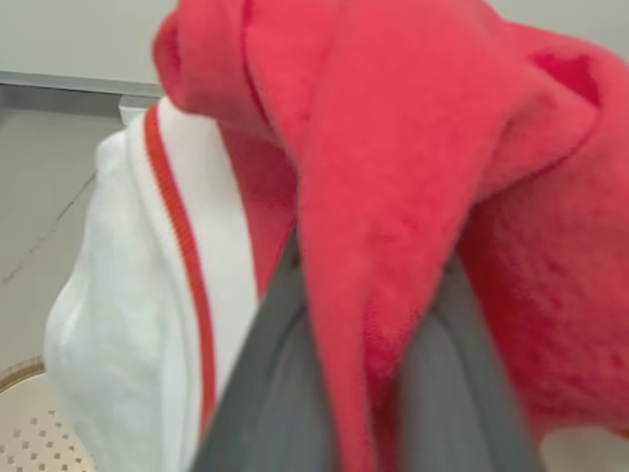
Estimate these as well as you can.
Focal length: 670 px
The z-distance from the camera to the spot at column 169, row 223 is 11.2 centimeters.
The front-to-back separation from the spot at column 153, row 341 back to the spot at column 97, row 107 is 84.8 centimeters.
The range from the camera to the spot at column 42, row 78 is 90.2 centimeters.
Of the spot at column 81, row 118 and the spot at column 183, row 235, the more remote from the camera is the spot at column 81, row 118.
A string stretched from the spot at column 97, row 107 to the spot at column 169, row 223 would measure 92.3 centimeters.
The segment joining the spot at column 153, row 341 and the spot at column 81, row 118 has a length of 90.7 centimeters.
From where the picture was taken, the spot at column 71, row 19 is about 81.4 centimeters away.
